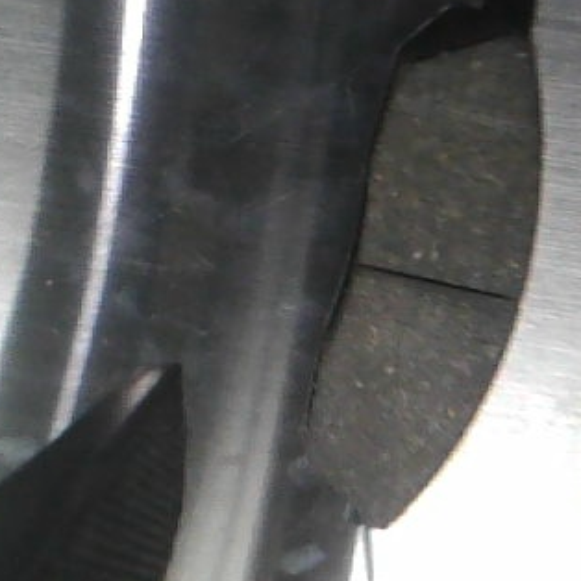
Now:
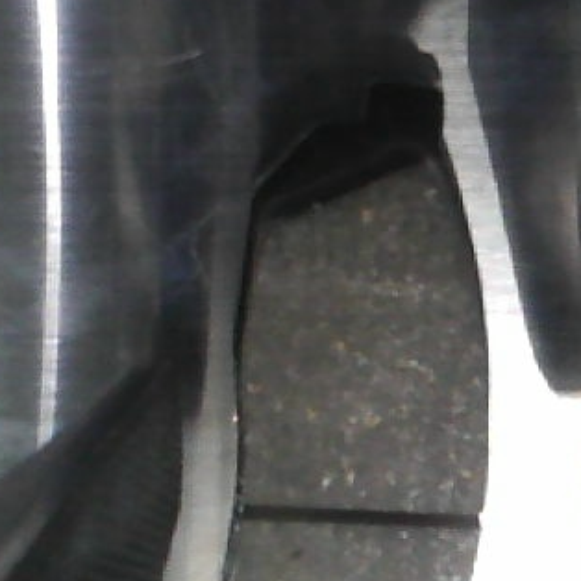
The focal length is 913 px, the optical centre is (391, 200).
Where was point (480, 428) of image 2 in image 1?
[529, 231]
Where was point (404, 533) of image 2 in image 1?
[465, 304]
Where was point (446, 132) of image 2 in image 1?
[534, 28]
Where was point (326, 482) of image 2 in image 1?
[418, 255]
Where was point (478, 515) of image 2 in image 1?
[519, 299]
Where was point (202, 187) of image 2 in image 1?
[362, 44]
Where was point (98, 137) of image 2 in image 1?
out of view
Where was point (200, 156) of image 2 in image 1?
[365, 21]
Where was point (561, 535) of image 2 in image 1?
[574, 354]
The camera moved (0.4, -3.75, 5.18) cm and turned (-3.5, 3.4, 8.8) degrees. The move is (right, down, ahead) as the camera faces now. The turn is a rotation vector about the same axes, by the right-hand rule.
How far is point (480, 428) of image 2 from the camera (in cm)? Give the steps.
Same point in image 1: (529, 231)
Lens distortion: small
Corrected for the turn = (529, 231) rotated by (3.5, -3.4, -8.8) degrees = (473, 158)
Disparity in y = 158 − 428 = -270 px
Pixels from centre = 158 − 200 = -42 px
Depth = (focal length × move down − pixels from centre × move ahead) ÷ disparity = (913 × (-3.75) − (-42) × 5.18) ÷ (-270) = (-3423.75 − (-217.56)) ÷ (-270) = -3206.19 ÷ (-270) = 11.9 cm
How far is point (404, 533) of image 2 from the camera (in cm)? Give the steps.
Same point in image 1: (465, 304)
Lens distortion: small
Corrected for the turn = (465, 304) rotated by (3.5, -3.4, -8.8) degrees = (421, 239)
Disparity in y = 239 − 533 = -294 px
Pixels from centre = 239 − 200 = 39 px
Depth = (focal length × move down − pixels from centre × move ahead) ÷ disparity = (913 × (-3.75) − 39 × 5.18) ÷ (-294) = (-3423.75 − 202.02) ÷ (-294) = -3625.77 ÷ (-294) = 12.3 cm
